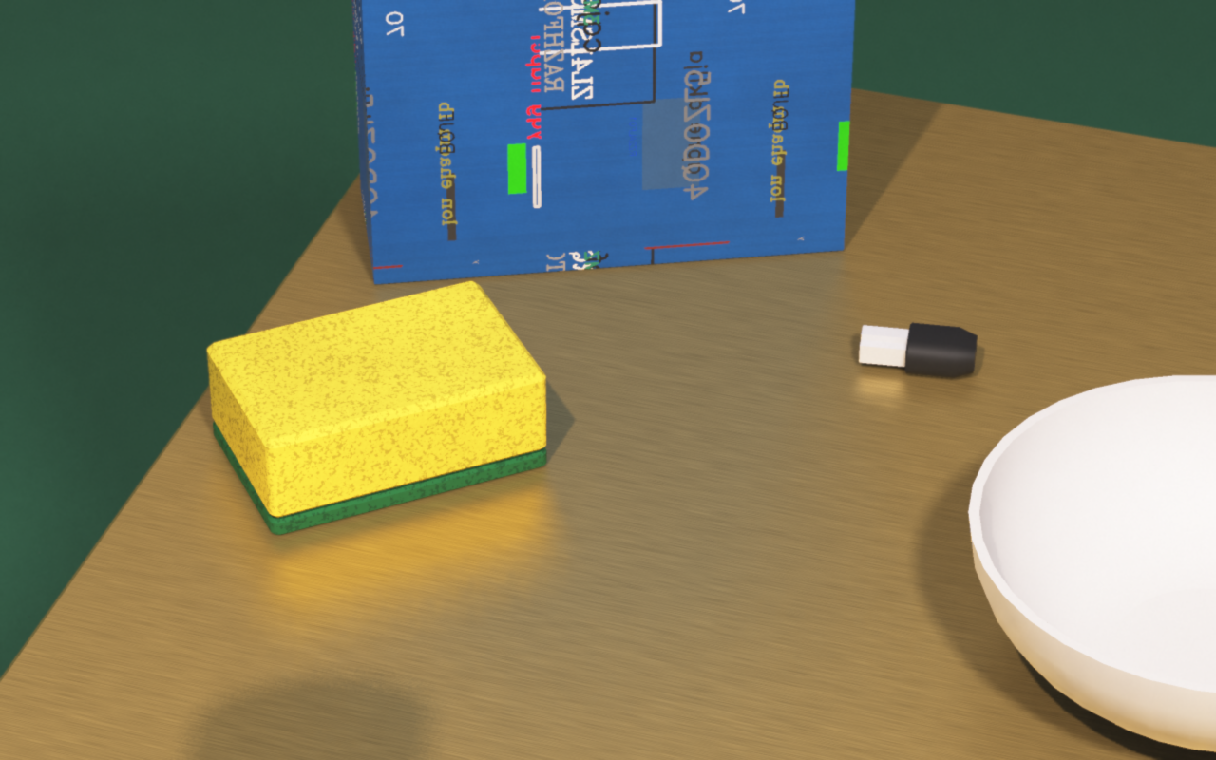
**Question:** how far is the sponge at (376, 407) from the plug at (921, 349) in real life
Tell me briefly.
**Answer:** Straight line: 18.3 centimeters.

**Question:** how far is the spot at pixel (268, 394) from the spot at pixel (205, 729) in real life
Tell me briefly.
**Answer:** Straight line: 11.9 centimeters.

**Question:** how far is the spot at pixel (997, 284) from the spot at pixel (348, 120) in real life
Tell me briefly.
**Answer:** Straight line: 136.7 centimeters.

